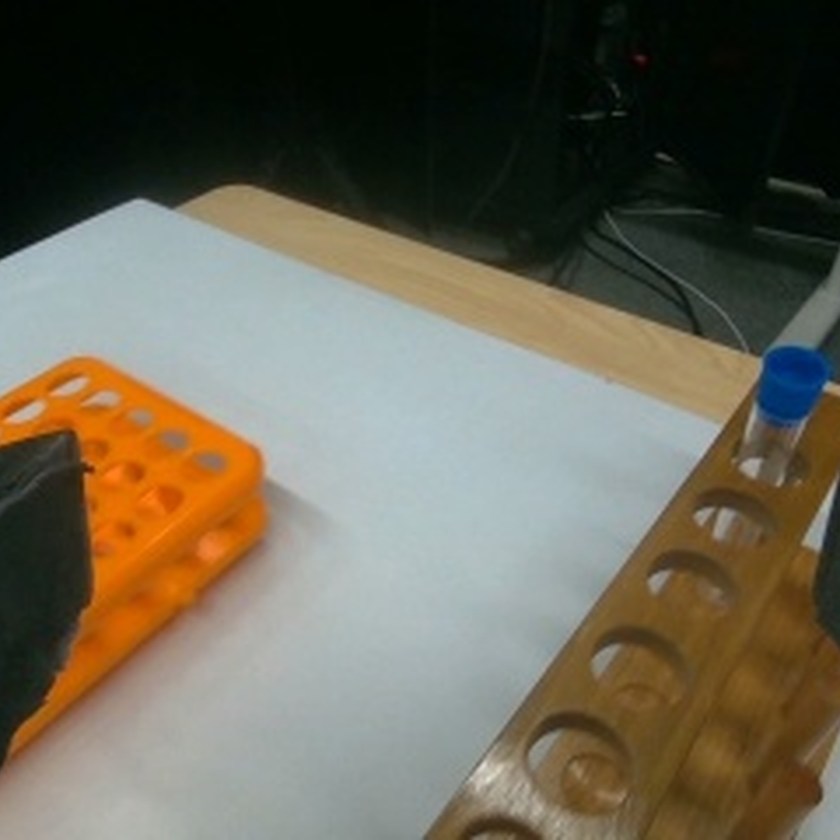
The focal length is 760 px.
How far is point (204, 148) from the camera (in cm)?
152.1
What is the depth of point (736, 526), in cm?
21.8
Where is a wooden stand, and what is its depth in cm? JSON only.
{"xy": [666, 740], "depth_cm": 16.7}
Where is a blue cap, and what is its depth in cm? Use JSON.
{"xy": [792, 376], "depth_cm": 20.1}
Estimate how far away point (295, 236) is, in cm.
58.3
